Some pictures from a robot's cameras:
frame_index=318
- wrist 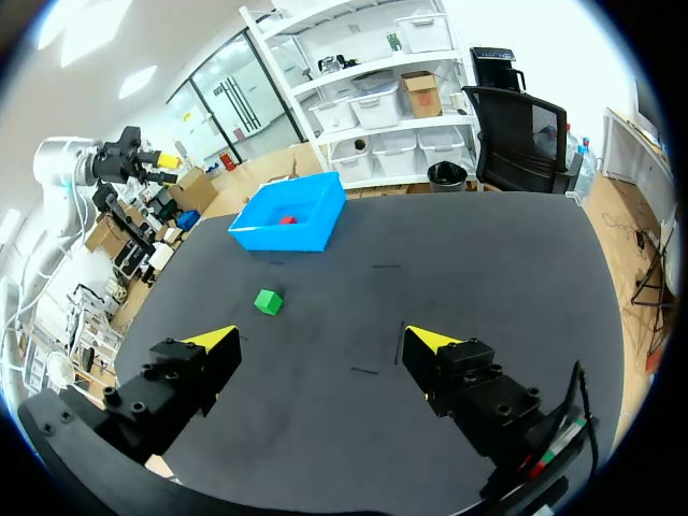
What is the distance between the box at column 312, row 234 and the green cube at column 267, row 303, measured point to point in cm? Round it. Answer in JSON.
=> {"result_cm": 14}
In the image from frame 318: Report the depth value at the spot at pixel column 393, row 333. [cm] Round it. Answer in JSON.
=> {"result_cm": 27}
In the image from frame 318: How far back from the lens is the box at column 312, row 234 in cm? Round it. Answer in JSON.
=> {"result_cm": 39}
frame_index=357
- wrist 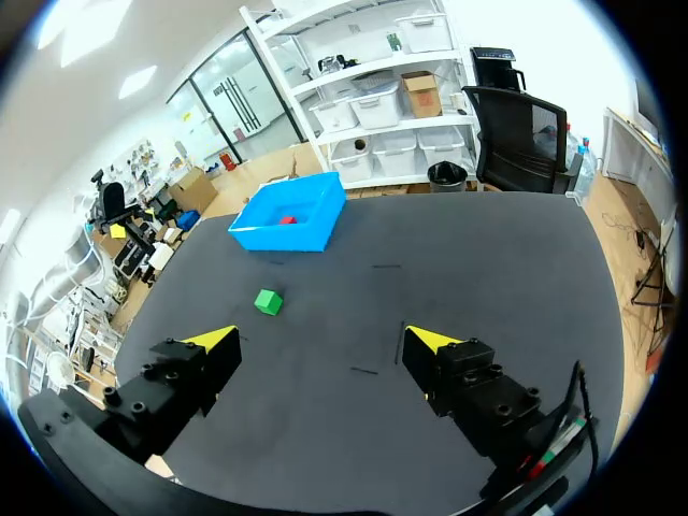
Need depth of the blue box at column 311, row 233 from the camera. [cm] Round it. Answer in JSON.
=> {"result_cm": 38}
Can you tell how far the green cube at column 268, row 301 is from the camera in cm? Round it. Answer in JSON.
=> {"result_cm": 35}
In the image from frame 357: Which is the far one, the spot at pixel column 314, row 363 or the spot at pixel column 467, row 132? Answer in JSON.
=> {"result": "spot at pixel column 467, row 132"}
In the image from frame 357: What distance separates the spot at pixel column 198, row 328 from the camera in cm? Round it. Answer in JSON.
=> {"result_cm": 41}
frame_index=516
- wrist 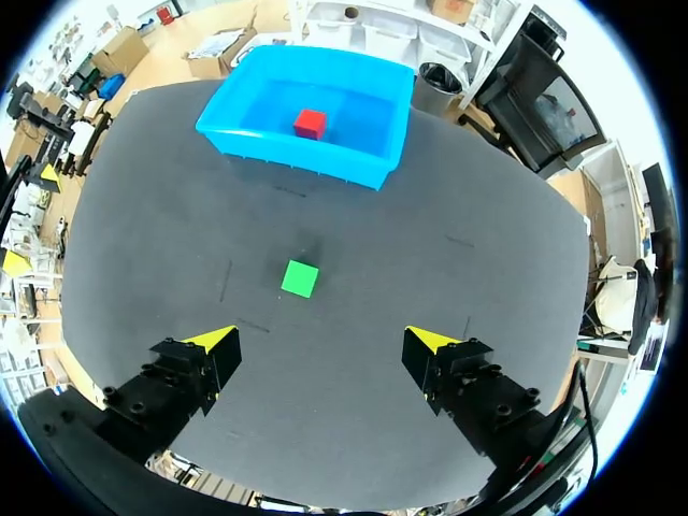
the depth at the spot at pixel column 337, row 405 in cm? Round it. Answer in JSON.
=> {"result_cm": 23}
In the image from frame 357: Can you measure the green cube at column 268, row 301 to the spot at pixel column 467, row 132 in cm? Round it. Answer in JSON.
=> {"result_cm": 170}
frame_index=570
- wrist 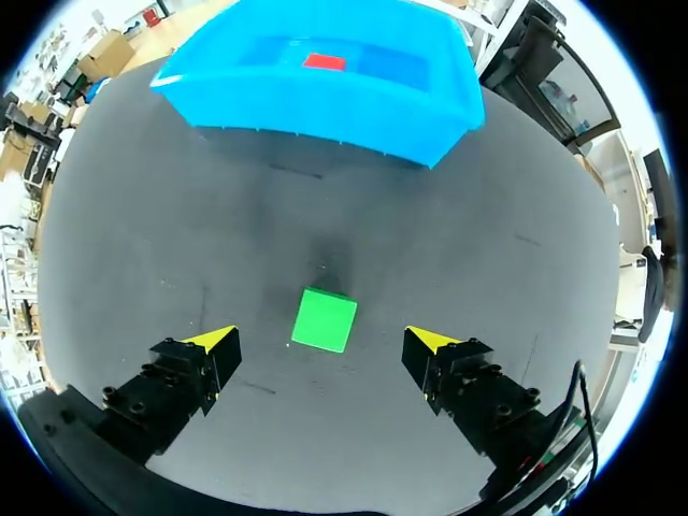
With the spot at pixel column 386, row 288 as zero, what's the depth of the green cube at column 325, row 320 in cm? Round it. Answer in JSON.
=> {"result_cm": -3}
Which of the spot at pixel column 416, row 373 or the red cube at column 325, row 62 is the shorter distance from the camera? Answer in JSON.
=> {"result": "spot at pixel column 416, row 373"}
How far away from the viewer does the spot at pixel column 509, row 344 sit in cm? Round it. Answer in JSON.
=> {"result_cm": 14}
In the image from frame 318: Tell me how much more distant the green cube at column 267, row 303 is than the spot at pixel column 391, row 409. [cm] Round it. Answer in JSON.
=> {"result_cm": 14}
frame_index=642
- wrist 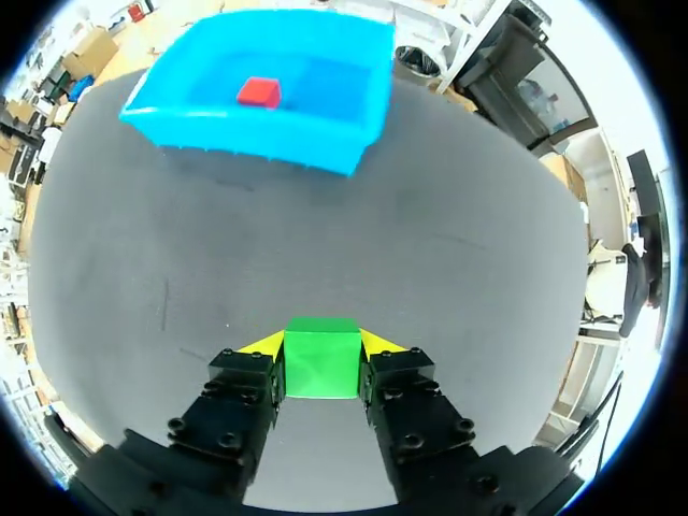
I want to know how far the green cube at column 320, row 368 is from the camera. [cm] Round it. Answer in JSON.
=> {"result_cm": 9}
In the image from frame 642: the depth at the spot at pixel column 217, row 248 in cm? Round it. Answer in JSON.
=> {"result_cm": 18}
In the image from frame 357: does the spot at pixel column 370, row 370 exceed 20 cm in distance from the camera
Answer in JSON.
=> {"result": true}
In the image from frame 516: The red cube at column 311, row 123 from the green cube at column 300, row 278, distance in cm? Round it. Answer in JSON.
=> {"result_cm": 18}
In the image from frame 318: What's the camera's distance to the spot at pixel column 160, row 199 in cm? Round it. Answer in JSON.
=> {"result_cm": 291}
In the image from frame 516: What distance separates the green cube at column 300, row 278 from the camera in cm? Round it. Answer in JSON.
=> {"result_cm": 22}
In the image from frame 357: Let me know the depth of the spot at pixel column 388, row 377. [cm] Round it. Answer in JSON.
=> {"result_cm": 23}
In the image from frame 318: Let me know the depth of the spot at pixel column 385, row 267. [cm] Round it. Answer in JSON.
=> {"result_cm": 34}
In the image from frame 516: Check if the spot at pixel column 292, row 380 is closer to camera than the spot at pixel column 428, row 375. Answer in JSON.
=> {"result": false}
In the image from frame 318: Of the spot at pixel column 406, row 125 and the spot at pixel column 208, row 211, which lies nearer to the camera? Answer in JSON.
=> {"result": "spot at pixel column 406, row 125"}
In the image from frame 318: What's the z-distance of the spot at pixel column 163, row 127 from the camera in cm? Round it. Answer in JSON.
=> {"result_cm": 305}
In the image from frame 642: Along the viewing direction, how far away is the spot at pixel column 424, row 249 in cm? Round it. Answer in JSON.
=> {"result_cm": 19}
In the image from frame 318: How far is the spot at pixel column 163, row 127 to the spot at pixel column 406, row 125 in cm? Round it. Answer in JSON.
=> {"result_cm": 449}
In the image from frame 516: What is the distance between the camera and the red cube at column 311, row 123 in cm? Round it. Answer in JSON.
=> {"result_cm": 23}
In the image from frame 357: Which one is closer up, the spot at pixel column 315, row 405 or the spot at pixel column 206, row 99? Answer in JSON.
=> {"result": "spot at pixel column 315, row 405"}
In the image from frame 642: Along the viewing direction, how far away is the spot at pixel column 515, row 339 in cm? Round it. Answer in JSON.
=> {"result_cm": 19}
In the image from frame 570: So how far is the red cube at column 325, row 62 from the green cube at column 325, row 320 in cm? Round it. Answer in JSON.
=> {"result_cm": 18}
